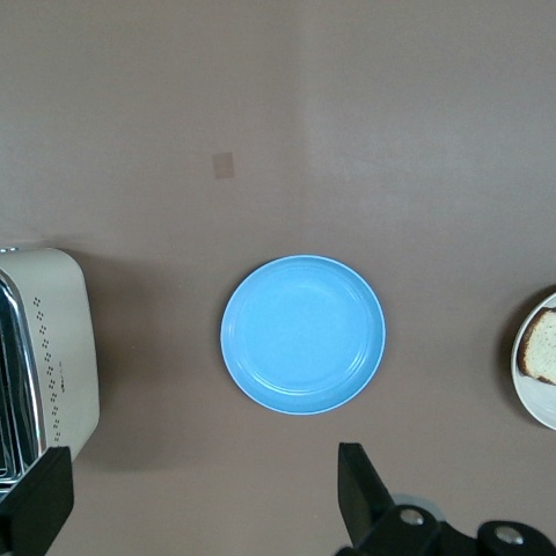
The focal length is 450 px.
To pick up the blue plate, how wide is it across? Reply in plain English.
Measured across, the blue plate comes to 20.0 cm.
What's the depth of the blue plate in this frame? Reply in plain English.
The blue plate lies at roughly 55.7 cm from the camera.
